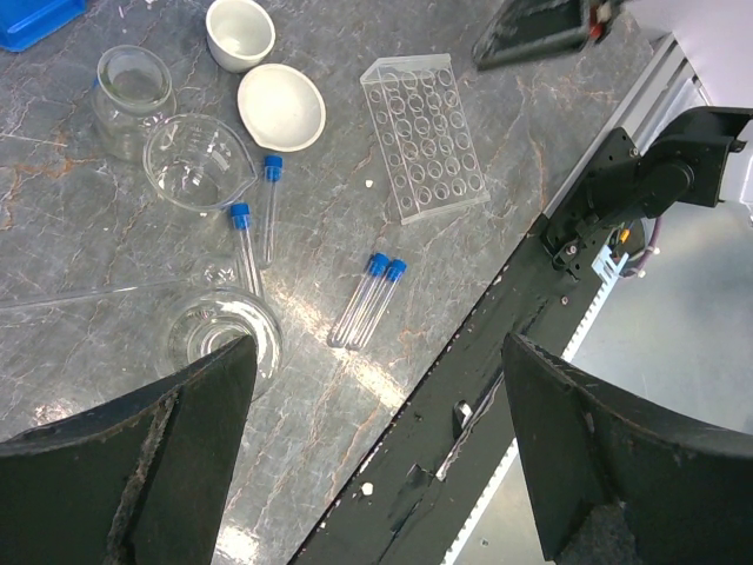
**Question:** If the blue cap at (273, 161) were reflected across the gripper in the camera view, which side of the gripper would it end up on, left or right?
**Answer:** right

**Question:** Moving the blue bin at (27, 20) the least distance sideways to touch a side border, which border, left or right, would it touch?
**Answer:** left

